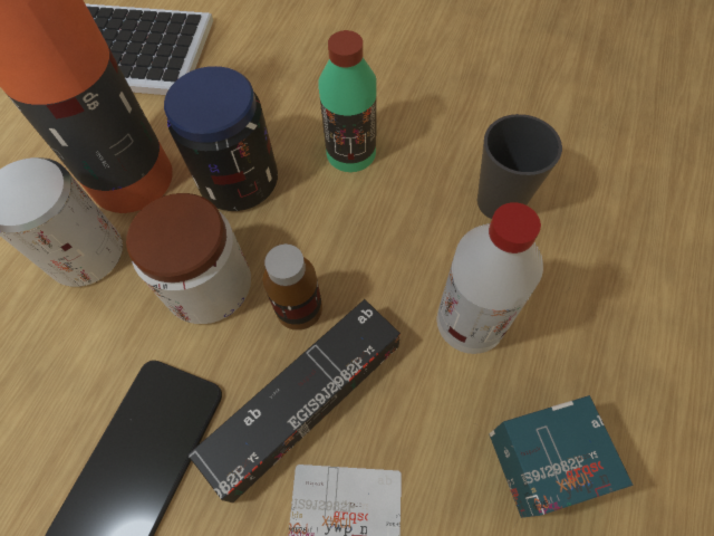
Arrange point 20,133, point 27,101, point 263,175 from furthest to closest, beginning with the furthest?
point 20,133
point 263,175
point 27,101

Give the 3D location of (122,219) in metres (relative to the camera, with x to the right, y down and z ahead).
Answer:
(-0.241, -0.050, 0.547)

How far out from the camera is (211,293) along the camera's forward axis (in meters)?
0.442

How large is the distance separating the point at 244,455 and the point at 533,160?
36.6cm

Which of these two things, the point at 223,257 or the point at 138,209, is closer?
the point at 223,257

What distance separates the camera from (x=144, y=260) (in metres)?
0.410

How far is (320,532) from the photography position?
413mm

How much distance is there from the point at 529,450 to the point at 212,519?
24.9 cm

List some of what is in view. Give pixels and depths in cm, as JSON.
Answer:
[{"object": "can", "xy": [56, 222], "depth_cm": 43.0}, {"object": "jar", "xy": [189, 257], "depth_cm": 41.1}, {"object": "bottle", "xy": [292, 287], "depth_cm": 42.1}]

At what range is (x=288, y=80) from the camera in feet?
2.062

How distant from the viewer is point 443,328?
0.468 meters

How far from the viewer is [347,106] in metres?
0.480

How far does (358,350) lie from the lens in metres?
0.439

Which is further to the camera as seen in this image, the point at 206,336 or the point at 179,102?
the point at 206,336

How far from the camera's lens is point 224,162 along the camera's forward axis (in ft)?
1.550

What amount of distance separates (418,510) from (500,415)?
0.103 meters

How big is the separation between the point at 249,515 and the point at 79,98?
0.354 metres

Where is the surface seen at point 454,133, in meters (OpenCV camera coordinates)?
(0.108, -0.148, 0.587)
